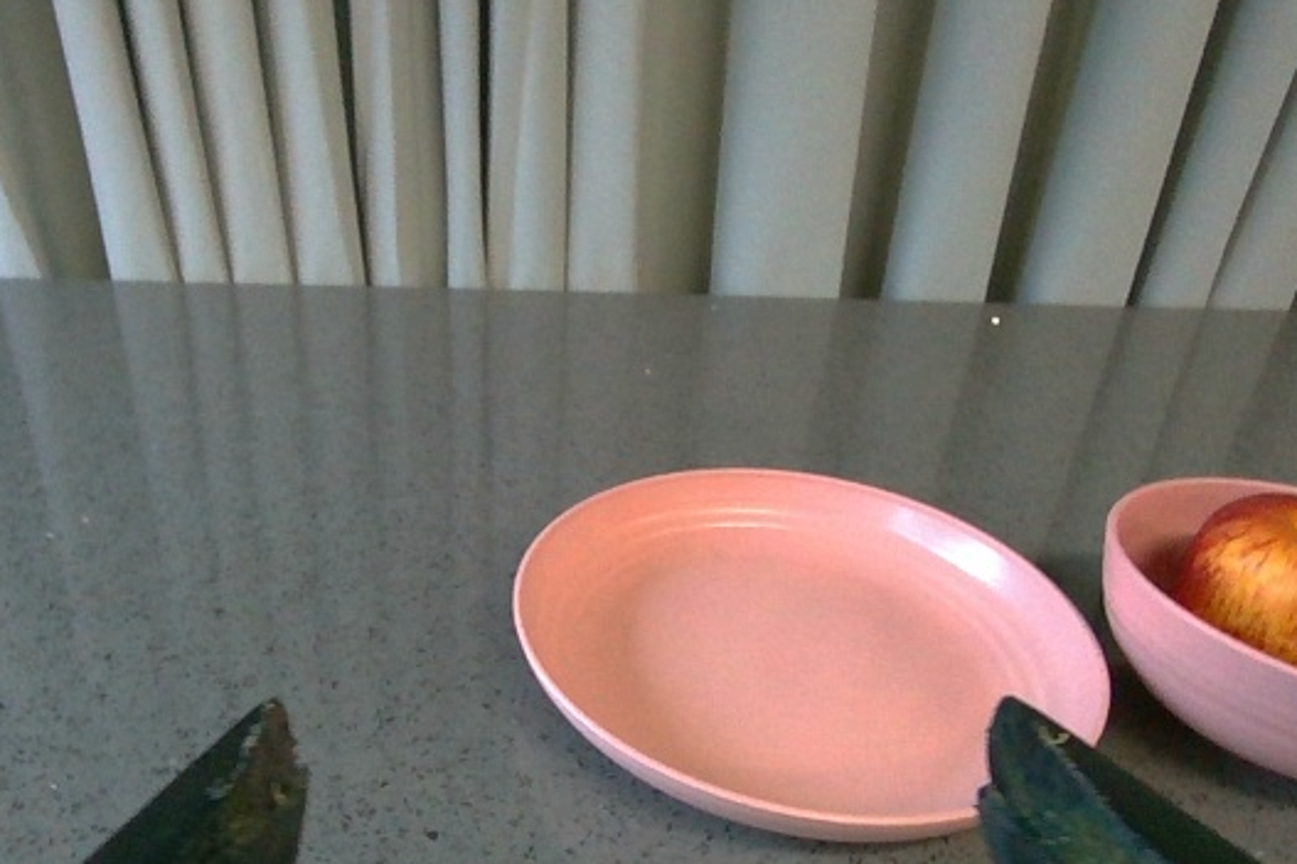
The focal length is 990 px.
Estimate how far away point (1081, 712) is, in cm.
29.4
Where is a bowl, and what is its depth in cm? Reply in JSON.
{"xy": [1236, 695], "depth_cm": 27.7}
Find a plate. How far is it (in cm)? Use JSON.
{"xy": [793, 651], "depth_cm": 35.2}
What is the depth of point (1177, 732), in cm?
32.1
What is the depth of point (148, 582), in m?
0.391
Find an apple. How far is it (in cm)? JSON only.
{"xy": [1253, 564], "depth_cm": 31.4}
